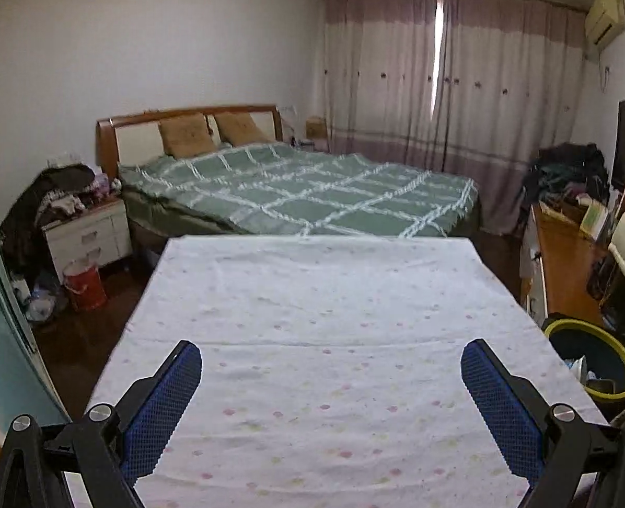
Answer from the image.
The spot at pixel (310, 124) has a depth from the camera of 3.7 m.
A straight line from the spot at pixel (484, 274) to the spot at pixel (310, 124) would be 3.5 m long.
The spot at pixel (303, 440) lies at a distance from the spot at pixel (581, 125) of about 3.4 m.
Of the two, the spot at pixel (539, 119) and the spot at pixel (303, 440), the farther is the spot at pixel (539, 119).
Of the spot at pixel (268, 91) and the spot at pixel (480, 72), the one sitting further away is the spot at pixel (268, 91).
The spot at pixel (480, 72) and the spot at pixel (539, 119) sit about 0.7 m from each other.
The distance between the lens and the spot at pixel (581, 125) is 2.0 m.
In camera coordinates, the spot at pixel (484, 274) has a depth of 0.6 m.
